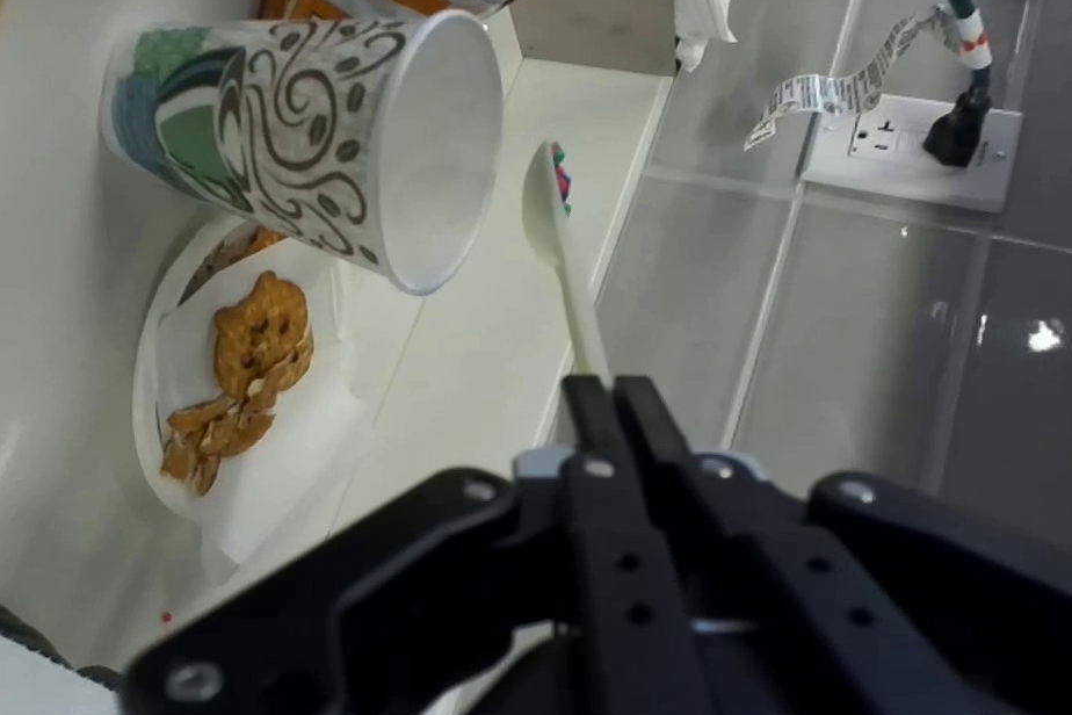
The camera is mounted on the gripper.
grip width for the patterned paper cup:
66 millimeters
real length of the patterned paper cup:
122 millimeters
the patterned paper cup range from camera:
238 millimeters
